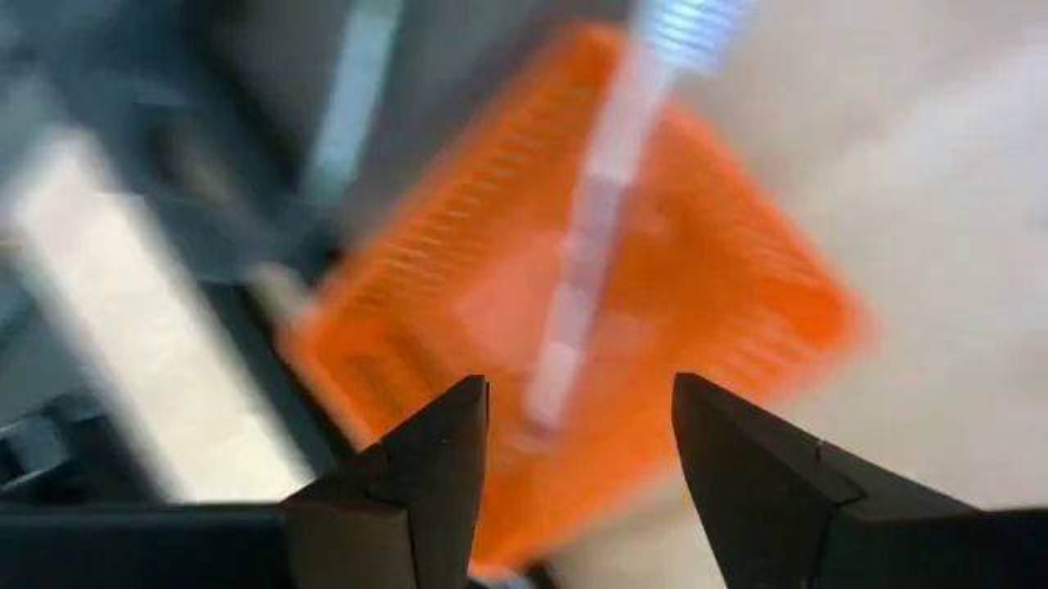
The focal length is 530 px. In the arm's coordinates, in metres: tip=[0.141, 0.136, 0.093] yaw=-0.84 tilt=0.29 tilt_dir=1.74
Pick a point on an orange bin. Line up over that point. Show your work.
Orange bin: at (721, 278)
Where the gripper would land: (618, 303)
Error right in the picture: about 0.036 m
Error up in the picture: about 0.011 m
Picture right, in the arm's axes = (cos(yaw), sin(yaw)) = (cos(-0.84), sin(-0.84)) = (0.667, -0.745)
Picture up, in the arm's axes = (-sin(yaw), cos(yaw)) = (0.745, 0.667)
Move = error right * picture right + error up * picture up = 0.036 * (0.667, -0.745) + 0.011 * (0.745, 0.667) = (0.032, -0.019) m
New position = tip + move = (0.141, 0.136) + (0.032, -0.019) = (0.173, 0.117) m
Length of the move = sqrt(0.032^2 + (-0.019)^2) = 0.037 m
Lined up before moving (within 0.02 m)? 0.037 >= 0.02, so no
